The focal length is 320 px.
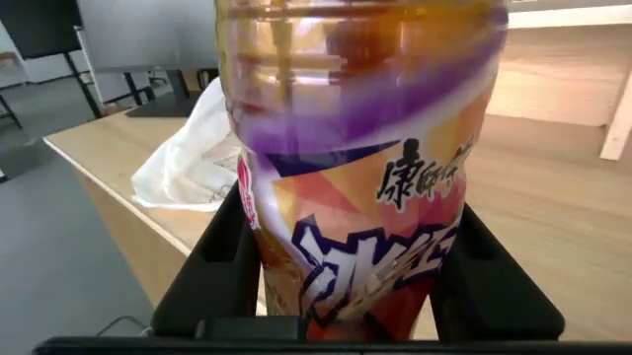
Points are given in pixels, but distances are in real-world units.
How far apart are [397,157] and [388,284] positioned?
35 millimetres

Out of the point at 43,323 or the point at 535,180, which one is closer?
the point at 535,180

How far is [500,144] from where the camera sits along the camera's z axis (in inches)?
18.87

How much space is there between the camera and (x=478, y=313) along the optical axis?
0.216 feet

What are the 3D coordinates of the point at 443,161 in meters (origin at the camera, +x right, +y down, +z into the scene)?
(0.027, -0.003, 0.068)

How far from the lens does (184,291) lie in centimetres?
7.1

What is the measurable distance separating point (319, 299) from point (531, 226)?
1.099 feet

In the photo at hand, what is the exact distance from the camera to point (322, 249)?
0.243 ft

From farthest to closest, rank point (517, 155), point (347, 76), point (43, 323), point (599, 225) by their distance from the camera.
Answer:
point (43, 323)
point (517, 155)
point (599, 225)
point (347, 76)

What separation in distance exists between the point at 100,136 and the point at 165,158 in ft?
1.401

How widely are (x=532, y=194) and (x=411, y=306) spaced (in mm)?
366

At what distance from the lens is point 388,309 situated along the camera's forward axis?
0.085 m

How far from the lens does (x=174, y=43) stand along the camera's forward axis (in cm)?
86.3

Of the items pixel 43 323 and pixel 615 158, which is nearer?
pixel 615 158

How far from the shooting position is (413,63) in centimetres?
5.5

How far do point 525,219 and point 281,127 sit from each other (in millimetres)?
367

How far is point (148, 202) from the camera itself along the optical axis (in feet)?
1.471

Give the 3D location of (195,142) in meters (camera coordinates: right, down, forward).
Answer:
(-0.207, -0.060, 0.557)

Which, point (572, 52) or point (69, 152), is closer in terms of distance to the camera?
point (572, 52)

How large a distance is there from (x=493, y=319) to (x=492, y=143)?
489 millimetres

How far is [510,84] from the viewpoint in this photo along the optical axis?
532 millimetres

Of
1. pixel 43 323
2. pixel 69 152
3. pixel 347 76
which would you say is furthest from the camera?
pixel 43 323

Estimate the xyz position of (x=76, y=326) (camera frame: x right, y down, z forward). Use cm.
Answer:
(-95.7, 60.5, 128.6)
